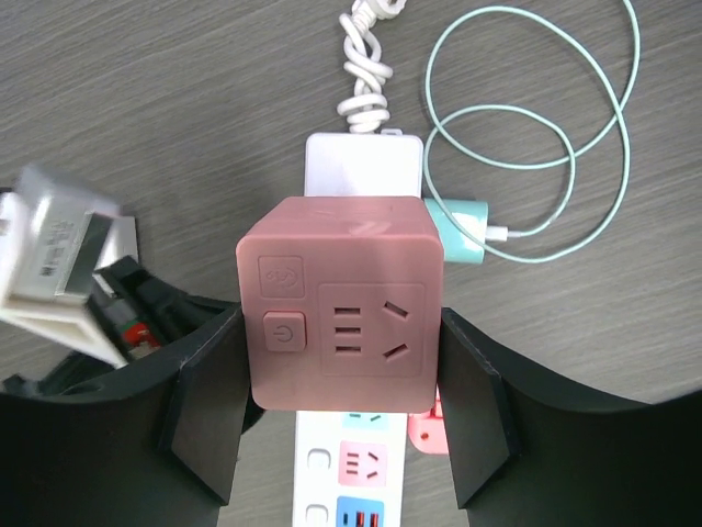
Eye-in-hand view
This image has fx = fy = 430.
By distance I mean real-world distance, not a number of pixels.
**dist the point at [588, 108] to the point at [74, 20]? Answer in a sentence.**
The actual distance between the point at [588, 108] and the point at [74, 20] is close to 38.9 cm.

**what is distance of the point at [380, 217] to the camera
Answer in a sentence.**
From where the picture was taken, the point at [380, 217] is about 13.7 cm away.

**Of the point at [588, 108] and the point at [145, 464], which is a longer way from the camera? Answer in a sentence.**
Checking the point at [588, 108] against the point at [145, 464], the farther from the camera turns out to be the point at [588, 108].

**Could you tell me how far apart the point at [305, 187] and the point at [172, 267] really are? Answer in a sentence.**
Between the point at [305, 187] and the point at [172, 267], the distance is 13.0 cm.

**Checking: how far is the point at [305, 187] from my camera right now? Answer in a sentence.**
From the lens, the point at [305, 187] is about 29.2 cm away.

